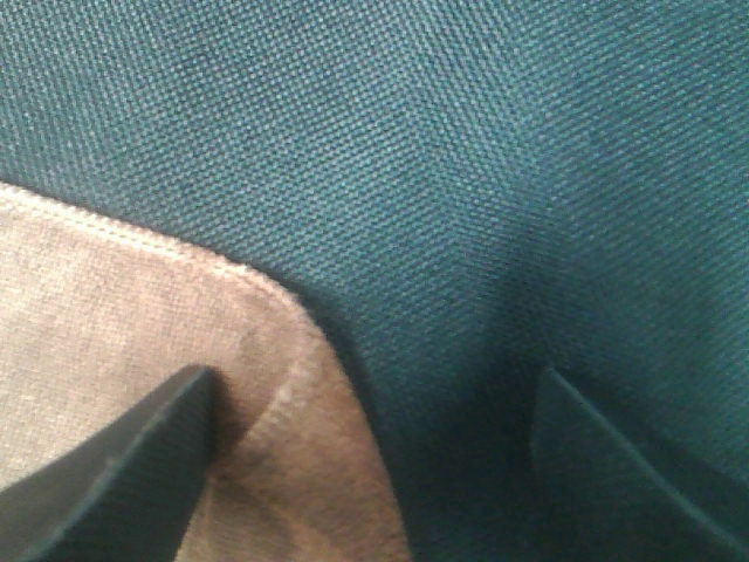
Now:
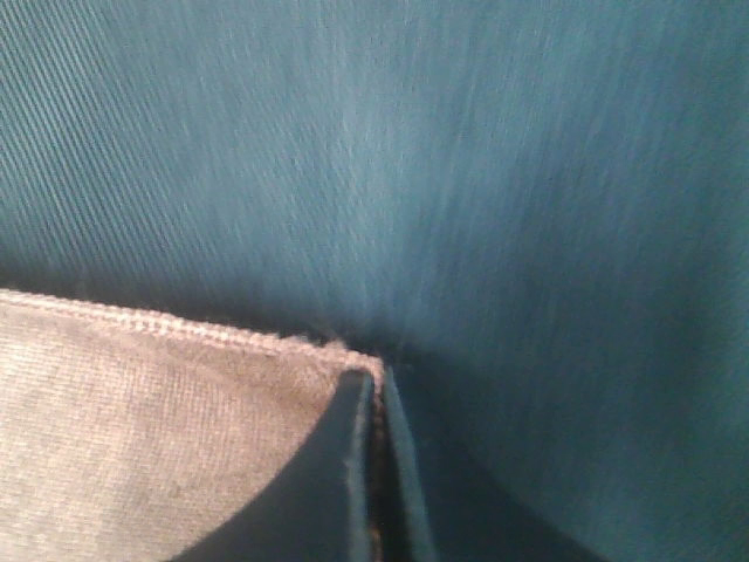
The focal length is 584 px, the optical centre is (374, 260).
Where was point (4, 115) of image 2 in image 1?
out of view
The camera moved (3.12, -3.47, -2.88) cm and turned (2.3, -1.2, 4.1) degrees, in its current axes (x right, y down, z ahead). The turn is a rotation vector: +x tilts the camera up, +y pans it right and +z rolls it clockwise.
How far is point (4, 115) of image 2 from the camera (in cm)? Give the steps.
Match in image 1: out of view, so can't triangulate
Depth by eye ~ 12.3 cm
